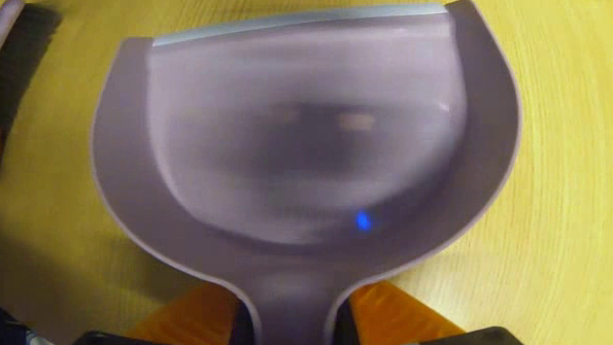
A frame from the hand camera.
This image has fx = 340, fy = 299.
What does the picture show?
A gripper with orange and black parts is at the bottom edge, with a lilac dustpan in front of it over a pale yellow wooden surface.
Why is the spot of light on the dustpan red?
The spot of light on the dustpan is blue, not red.
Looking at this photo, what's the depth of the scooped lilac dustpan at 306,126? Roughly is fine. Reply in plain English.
It's about 0.17m away.
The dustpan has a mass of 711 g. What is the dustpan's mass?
The dustpan's mass is 711 g.
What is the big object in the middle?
It is a lilac dustpan.
